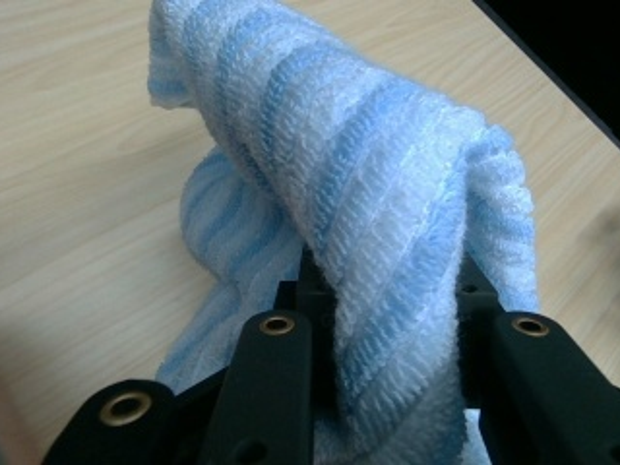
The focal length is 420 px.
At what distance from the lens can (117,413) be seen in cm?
6.0

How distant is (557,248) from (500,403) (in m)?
0.333

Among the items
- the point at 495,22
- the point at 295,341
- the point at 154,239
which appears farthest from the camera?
the point at 495,22

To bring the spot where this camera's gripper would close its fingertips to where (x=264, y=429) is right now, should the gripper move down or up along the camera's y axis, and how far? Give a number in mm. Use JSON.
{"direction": "down", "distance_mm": 17}

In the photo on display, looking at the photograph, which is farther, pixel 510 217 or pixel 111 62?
pixel 111 62

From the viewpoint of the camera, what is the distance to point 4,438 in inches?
6.86

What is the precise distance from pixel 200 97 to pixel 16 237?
0.661ft

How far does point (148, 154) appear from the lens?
0.974ft

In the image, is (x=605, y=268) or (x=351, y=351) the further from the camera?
(x=605, y=268)

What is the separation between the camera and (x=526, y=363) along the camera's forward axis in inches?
2.41

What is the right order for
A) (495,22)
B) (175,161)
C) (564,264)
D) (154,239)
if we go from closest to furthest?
(154,239), (175,161), (564,264), (495,22)

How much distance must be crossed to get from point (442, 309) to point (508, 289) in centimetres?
3.0

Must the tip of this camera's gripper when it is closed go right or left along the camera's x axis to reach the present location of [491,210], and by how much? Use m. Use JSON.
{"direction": "right", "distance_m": 0.023}

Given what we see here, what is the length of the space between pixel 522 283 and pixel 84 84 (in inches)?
12.64

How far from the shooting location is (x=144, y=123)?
1.003 feet

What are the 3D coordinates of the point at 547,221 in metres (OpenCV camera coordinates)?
(0.209, -0.009, 0.354)

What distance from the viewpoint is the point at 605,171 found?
39.9cm

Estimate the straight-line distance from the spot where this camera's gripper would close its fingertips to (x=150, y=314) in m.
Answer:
0.185

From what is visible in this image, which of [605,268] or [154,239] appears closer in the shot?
[154,239]

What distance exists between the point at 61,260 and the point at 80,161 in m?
0.068

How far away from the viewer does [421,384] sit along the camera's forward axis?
0.236ft

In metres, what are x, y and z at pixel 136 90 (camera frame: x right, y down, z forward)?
(-0.126, -0.104, 0.316)

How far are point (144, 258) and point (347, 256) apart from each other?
21.8 cm

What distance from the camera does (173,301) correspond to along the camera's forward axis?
0.260m

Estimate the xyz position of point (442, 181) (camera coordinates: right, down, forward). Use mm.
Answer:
(25, -10, 79)

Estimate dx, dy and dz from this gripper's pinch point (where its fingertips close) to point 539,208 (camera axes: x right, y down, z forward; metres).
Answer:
(0.186, -0.029, 0.246)

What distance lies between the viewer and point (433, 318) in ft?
0.241
